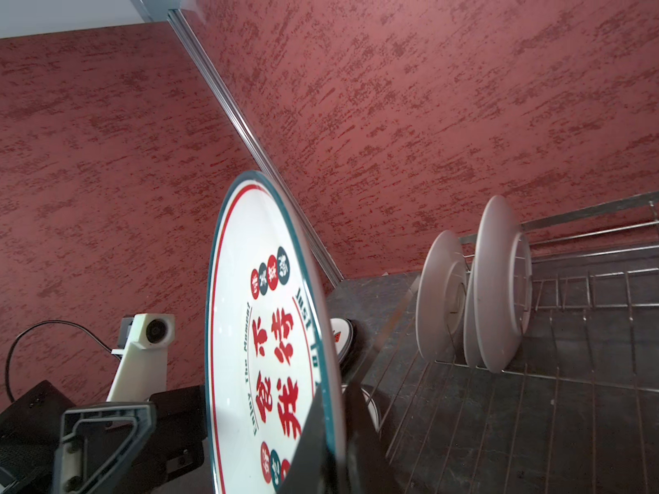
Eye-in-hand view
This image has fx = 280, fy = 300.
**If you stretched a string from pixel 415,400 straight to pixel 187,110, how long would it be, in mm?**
905 millimeters

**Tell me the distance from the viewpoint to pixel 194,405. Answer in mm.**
283 millimeters

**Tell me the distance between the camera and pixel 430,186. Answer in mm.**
605 millimeters

